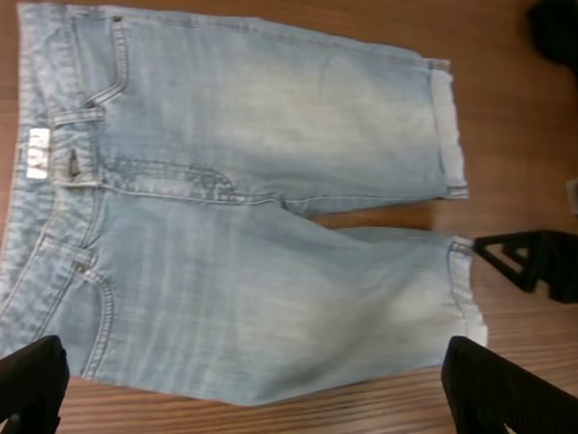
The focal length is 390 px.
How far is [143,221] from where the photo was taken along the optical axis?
1.287 ft

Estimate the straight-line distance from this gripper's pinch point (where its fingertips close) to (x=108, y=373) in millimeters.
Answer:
332

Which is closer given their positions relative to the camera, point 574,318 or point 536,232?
point 536,232

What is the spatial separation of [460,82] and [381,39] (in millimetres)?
135

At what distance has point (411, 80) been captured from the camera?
54.5cm

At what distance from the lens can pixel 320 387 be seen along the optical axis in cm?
43.0

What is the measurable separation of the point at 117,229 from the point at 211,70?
0.210 m

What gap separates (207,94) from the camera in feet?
1.442

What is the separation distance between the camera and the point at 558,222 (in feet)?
1.962

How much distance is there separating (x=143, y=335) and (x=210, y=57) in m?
0.315

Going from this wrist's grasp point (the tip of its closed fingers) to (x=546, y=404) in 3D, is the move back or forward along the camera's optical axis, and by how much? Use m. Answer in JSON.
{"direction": "back", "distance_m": 0.028}

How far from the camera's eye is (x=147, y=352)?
374 mm

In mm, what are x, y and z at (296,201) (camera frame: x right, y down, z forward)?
(8, -17, 456)

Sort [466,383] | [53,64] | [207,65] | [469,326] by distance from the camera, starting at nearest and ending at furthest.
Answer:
[466,383] → [53,64] → [207,65] → [469,326]

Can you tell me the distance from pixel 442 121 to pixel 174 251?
0.400 metres

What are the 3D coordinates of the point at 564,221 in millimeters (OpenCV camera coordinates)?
(404, 6, 603)

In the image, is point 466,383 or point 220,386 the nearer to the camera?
point 466,383

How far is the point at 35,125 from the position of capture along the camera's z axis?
371 millimetres

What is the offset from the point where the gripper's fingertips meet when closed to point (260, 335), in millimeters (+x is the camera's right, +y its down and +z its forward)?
(-22, 92, 317)

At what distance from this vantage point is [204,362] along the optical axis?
0.391 m

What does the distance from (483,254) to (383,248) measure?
0.353 ft

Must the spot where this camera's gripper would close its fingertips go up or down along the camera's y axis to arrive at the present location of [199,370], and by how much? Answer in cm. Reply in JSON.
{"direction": "down", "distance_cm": 12.1}

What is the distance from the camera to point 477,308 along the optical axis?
508 millimetres

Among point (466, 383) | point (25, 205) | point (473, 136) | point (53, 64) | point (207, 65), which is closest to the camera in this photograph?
point (466, 383)

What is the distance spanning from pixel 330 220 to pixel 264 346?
16.3 centimetres

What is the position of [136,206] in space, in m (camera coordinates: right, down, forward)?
(-0.158, -0.011, 0.393)
